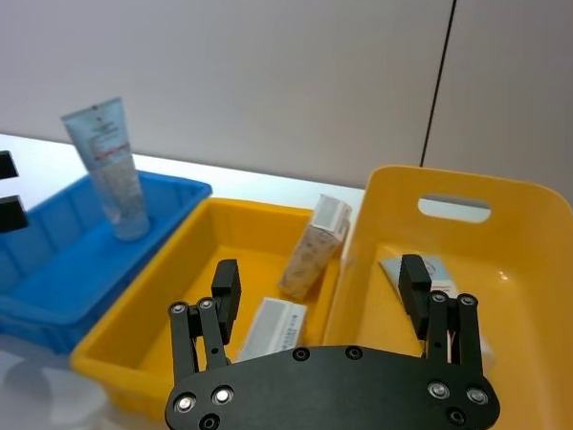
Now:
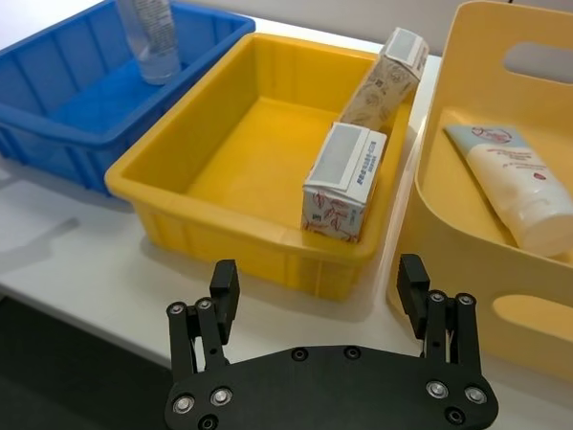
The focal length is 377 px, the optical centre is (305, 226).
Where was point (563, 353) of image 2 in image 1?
out of view
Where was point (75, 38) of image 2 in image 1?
[56, 212]
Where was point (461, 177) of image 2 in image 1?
[396, 309]
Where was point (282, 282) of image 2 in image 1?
out of view
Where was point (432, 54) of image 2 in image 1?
hidden
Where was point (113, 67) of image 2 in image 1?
[90, 227]
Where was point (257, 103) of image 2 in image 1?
[217, 252]
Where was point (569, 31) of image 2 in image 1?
[461, 186]
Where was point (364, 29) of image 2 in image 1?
[310, 172]
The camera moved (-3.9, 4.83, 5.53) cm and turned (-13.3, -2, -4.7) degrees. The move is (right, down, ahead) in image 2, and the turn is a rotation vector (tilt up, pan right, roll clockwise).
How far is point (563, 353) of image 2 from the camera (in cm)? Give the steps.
Same point in image 1: out of view, so can't triangulate
Depth by eye ~ 21.1 cm
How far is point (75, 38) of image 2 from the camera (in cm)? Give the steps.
Same point in image 1: (56, 212)
Lens distortion: small
Without the rotation = (56, 212) rotated by (13.3, 2, 4.7) degrees = (70, 103)
Parallax in y = 103 - 38 = 65 px
Pixels from centre = 103 - 226 = -123 px
Depth = (focal length * move down - pixels from centre * move ahead) / parallax = (377 * 4.83 - (-123) * 5.53) / 65 = (1820.91 - (-680.19)) / 65 = 2501.1 / 65 = 38.5 cm
